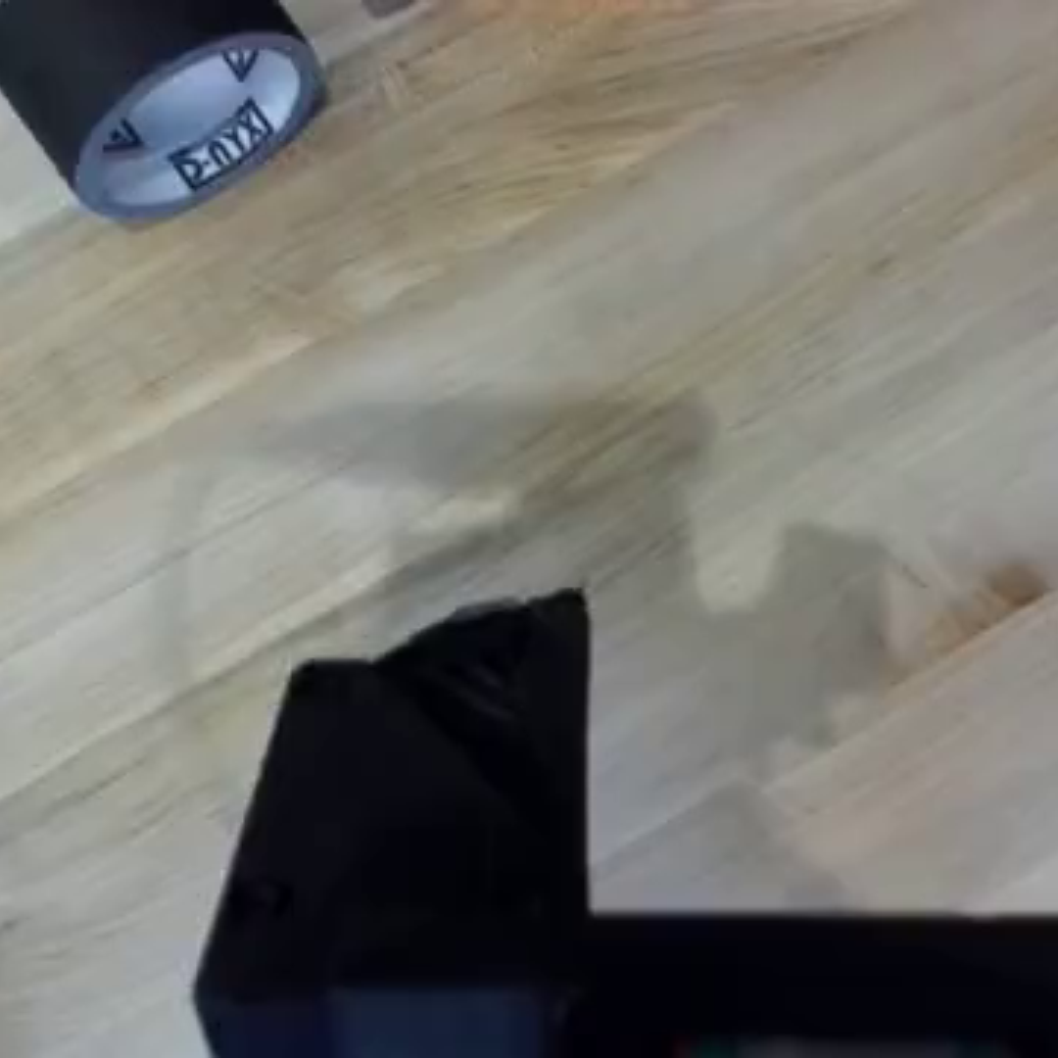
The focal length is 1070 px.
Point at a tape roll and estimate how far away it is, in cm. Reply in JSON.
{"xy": [207, 113], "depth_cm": 40.0}
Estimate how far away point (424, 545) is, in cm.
41.2
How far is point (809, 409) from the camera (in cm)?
42.0
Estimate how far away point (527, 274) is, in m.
0.41
